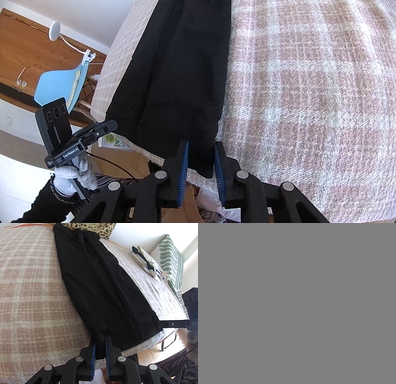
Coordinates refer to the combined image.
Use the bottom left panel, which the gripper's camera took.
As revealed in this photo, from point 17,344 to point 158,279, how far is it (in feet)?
2.159

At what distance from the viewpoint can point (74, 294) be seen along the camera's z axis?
159 millimetres

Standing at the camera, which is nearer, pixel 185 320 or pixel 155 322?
pixel 185 320

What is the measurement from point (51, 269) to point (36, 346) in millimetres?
144

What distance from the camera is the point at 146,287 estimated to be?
0.343m

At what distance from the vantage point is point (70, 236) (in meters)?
0.301

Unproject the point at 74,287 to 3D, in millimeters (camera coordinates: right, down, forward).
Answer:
(-41, -26, 166)

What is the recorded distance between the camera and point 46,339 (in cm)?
10.5

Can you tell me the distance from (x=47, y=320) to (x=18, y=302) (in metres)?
0.054

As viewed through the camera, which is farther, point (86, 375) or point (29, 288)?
point (29, 288)

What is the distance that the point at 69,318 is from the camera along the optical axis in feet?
0.452

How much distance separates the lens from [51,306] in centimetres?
13.5

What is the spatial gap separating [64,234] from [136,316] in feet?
1.189

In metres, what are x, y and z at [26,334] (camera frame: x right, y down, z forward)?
(-0.087, 0.035, 0.095)

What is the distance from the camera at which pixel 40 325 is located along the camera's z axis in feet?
0.366

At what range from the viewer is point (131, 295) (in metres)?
0.238
